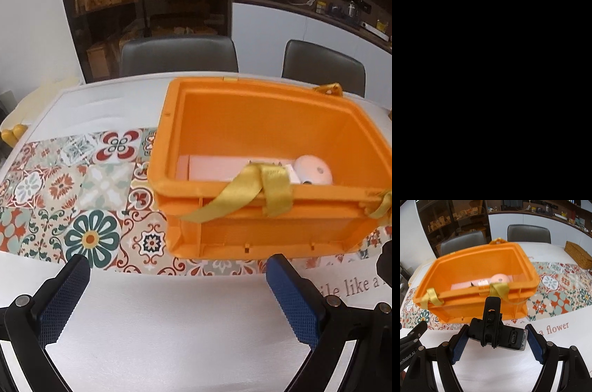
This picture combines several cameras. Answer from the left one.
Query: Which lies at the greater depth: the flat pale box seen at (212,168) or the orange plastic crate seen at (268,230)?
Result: The flat pale box, by depth.
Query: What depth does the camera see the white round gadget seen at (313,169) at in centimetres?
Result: The camera is 29.5 cm from the white round gadget seen at (313,169).
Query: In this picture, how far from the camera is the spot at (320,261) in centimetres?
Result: About 25.8 cm from the camera.
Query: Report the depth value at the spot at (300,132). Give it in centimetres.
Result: It's roughly 29.9 cm from the lens.
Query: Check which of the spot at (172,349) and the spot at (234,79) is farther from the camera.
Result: Looks like the spot at (234,79).
